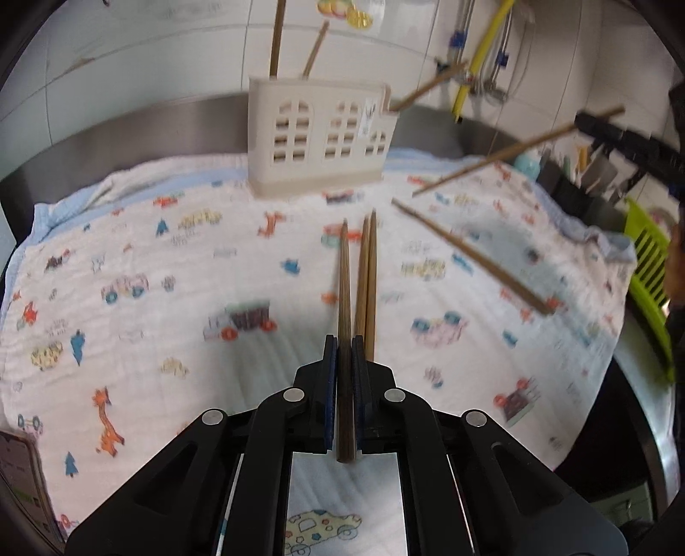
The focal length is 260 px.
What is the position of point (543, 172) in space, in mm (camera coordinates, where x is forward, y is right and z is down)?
(475, 487, -257)

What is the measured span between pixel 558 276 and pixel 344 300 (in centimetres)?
32.9

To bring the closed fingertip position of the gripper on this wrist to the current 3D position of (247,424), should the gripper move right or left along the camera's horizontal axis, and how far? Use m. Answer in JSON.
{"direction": "left", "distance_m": 0.031}

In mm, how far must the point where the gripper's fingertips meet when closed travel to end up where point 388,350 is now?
64

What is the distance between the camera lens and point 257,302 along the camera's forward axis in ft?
0.626

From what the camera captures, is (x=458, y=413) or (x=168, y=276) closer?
(x=458, y=413)

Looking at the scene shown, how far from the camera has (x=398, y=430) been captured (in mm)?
67

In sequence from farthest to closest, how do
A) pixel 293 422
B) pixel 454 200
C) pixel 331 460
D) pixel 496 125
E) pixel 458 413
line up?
pixel 496 125
pixel 454 200
pixel 458 413
pixel 331 460
pixel 293 422

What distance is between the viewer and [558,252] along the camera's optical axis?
0.350 meters

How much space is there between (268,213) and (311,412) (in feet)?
0.781

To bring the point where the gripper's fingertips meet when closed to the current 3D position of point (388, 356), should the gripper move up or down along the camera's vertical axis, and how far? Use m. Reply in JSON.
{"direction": "down", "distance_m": 0.022}

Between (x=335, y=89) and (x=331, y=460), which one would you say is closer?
(x=331, y=460)

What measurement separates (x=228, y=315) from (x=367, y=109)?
0.265 m

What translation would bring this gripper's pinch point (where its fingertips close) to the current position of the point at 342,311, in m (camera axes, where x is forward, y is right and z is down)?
(0.062, -0.002, -0.010)

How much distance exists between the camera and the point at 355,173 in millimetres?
332

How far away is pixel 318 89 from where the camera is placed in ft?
0.711

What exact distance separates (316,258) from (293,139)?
5.35 inches

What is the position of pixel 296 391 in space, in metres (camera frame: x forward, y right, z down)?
(0.078, -0.016, 0.037)

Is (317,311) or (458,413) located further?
(317,311)

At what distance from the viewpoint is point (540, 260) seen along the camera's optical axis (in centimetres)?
31.4

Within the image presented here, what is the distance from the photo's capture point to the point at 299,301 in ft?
0.653

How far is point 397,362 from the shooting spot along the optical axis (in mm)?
177

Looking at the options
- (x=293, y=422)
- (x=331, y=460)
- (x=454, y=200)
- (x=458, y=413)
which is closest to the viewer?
(x=293, y=422)

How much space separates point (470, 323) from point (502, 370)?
0.051 m

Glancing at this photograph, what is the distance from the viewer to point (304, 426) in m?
0.068

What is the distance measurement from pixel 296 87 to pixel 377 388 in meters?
0.261

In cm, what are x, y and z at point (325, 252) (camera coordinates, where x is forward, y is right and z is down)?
(24.3, -1.9, -2.3)
